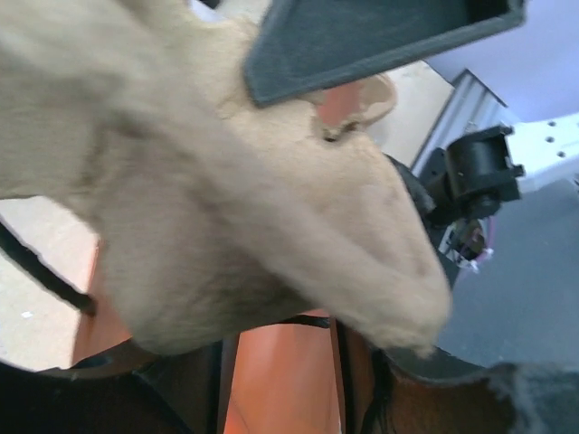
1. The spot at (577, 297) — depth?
Around 57.5 centimeters.
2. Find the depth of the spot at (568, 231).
Around 62.0 centimeters.
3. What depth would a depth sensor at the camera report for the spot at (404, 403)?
Around 5.5 centimeters.
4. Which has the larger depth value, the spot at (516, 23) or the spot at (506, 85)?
The spot at (506, 85).
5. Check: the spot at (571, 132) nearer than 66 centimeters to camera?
Yes.
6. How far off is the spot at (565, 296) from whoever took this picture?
Around 56.7 centimeters.
